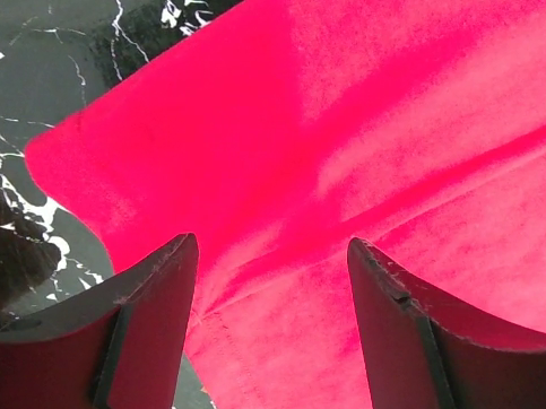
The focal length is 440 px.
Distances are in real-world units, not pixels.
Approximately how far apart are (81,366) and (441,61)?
0.16m

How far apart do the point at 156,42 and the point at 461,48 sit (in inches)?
4.67

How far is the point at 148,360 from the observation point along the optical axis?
9.8 cm

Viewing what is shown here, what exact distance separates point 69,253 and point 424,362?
0.17 metres

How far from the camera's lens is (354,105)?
0.18m

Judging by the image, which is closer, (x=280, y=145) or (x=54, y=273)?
(x=280, y=145)

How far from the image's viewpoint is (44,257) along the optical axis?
203mm

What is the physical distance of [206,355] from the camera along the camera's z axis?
0.728 ft

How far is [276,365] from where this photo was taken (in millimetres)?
223

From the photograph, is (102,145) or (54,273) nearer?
(102,145)

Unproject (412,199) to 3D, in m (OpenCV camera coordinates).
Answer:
(0.060, -0.002, 0.190)

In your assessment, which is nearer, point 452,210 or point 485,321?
point 485,321

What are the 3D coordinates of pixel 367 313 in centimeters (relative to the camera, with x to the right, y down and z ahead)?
(2.6, 3.0, 12.3)

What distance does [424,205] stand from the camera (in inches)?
7.52

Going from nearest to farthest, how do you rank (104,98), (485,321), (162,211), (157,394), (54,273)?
(485,321), (157,394), (104,98), (162,211), (54,273)

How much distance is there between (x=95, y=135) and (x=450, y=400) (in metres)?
0.15

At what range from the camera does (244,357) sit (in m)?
0.22

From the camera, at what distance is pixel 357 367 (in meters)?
0.22

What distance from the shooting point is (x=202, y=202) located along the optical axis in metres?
0.19

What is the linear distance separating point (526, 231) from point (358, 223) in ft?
0.25

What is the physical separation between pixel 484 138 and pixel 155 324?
15.0 centimetres

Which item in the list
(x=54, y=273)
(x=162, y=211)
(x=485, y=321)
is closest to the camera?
(x=485, y=321)

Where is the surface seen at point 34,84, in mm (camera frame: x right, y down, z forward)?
(-96, -48, 175)
